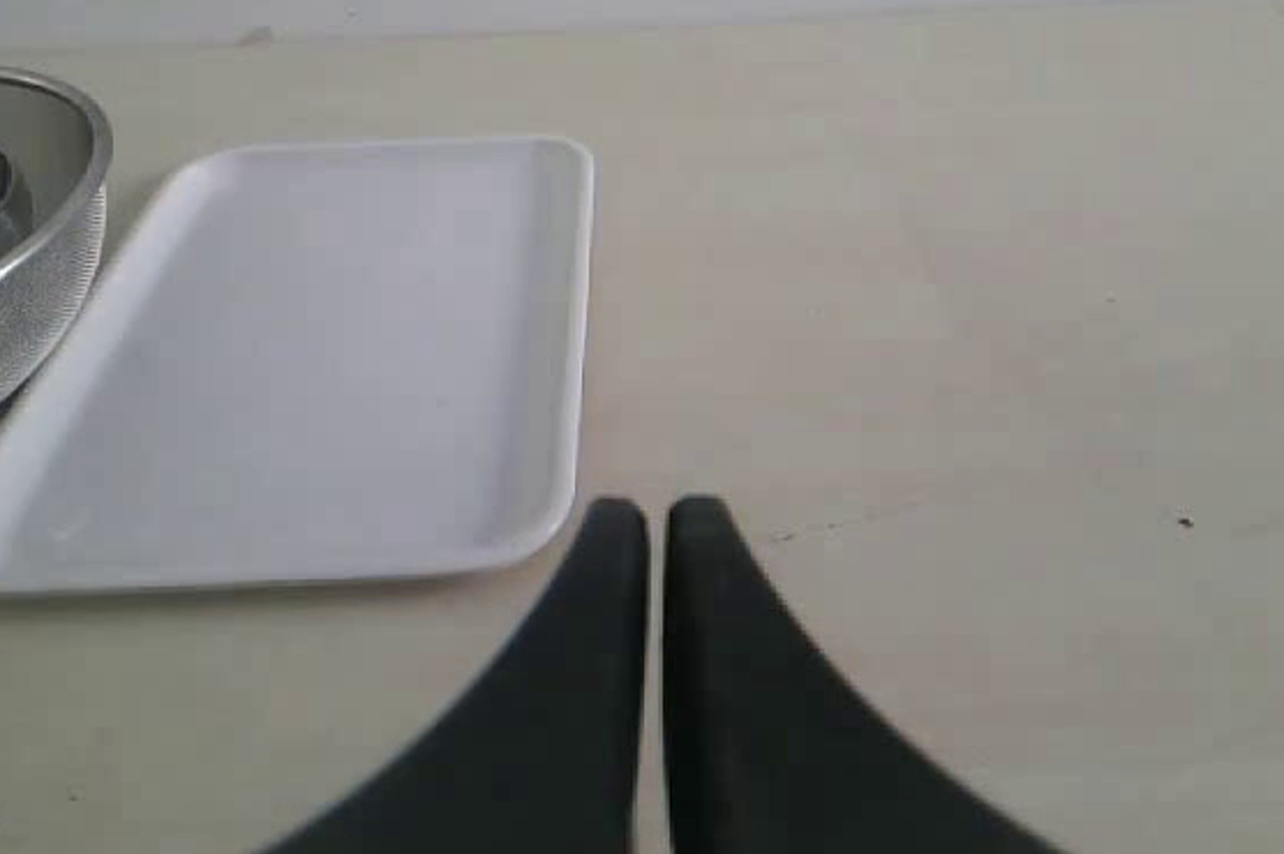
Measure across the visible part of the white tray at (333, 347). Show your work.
True size ~ 19.7 cm
Edges: (37, 374), (582, 354)
Size in the image = sqrt((582 - 37)**2 + (374 - 354)**2) = 545 px
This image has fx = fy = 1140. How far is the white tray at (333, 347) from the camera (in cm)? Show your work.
Depth = focal length * true size / size in the image = 1140 * 19.7 / 545 = 41.2 cm
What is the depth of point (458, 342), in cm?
43.8
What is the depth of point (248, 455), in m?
0.392
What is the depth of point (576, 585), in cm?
9.5
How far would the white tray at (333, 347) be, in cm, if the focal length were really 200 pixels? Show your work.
Depth = focal length * true size / size in the image = 200 * 19.7 / 545 = 7.2 cm
